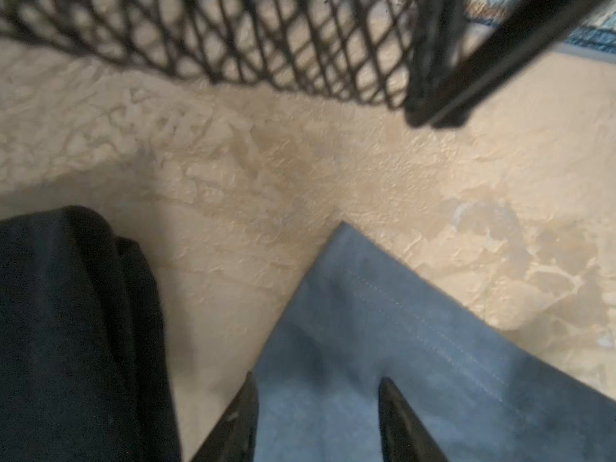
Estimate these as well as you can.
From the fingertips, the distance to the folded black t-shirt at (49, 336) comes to 86 mm.
